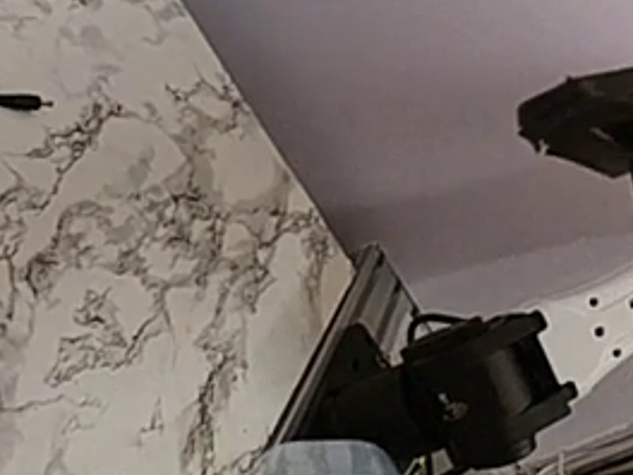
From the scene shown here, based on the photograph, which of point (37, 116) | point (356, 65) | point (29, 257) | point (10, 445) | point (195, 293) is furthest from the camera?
point (356, 65)

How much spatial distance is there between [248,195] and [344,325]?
123 millimetres

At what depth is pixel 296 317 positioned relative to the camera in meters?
0.561

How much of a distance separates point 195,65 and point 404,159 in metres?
0.193

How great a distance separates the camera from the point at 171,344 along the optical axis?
438mm

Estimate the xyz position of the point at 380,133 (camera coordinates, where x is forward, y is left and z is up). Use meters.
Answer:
(0.667, -0.053, 0.086)

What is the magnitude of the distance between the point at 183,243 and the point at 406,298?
284 mm

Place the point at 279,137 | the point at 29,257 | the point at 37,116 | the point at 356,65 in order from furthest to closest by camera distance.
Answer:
1. the point at 279,137
2. the point at 356,65
3. the point at 37,116
4. the point at 29,257

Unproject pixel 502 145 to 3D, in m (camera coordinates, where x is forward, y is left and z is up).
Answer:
(0.644, -0.151, 0.074)

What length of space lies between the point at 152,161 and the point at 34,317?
159 millimetres

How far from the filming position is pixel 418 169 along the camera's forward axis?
672 mm

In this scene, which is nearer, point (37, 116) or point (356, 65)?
point (37, 116)

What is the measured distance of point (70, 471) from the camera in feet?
1.126

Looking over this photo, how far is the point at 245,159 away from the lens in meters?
0.596

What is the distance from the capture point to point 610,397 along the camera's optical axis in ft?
2.343

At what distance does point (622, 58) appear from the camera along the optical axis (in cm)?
59.0

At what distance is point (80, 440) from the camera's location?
0.356 meters

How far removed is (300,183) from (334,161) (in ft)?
0.122

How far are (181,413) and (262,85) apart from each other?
33.9 centimetres

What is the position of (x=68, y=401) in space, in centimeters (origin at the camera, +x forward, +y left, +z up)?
(36.0, 11.4, -7.7)

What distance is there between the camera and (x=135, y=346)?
41.4 cm

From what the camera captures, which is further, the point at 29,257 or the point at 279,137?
the point at 279,137

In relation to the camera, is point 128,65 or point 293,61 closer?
point 128,65
